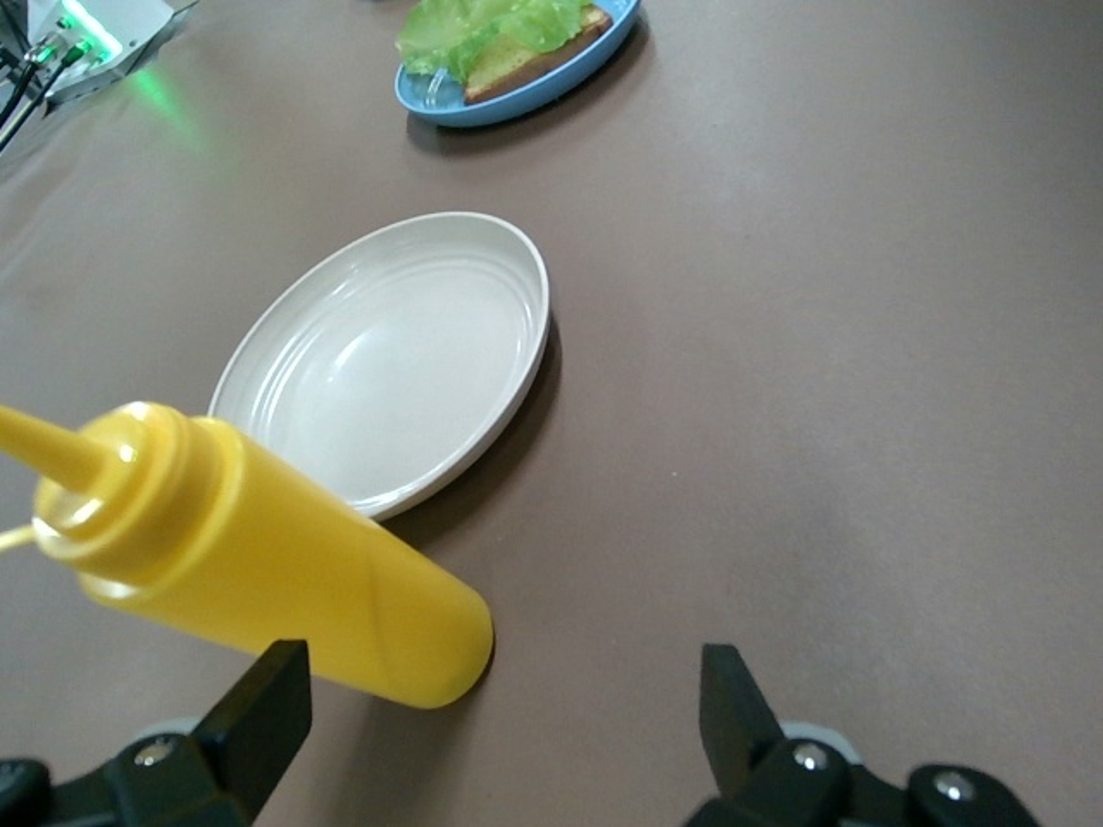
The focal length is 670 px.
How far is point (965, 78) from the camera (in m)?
0.323
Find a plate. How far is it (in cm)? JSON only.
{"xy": [388, 366], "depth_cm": 35.5}
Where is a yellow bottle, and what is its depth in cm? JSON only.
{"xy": [190, 529], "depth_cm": 13.8}
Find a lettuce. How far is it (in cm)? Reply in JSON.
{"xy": [445, 33], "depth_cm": 50.0}
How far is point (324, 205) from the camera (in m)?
0.495
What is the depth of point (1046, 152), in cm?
28.2
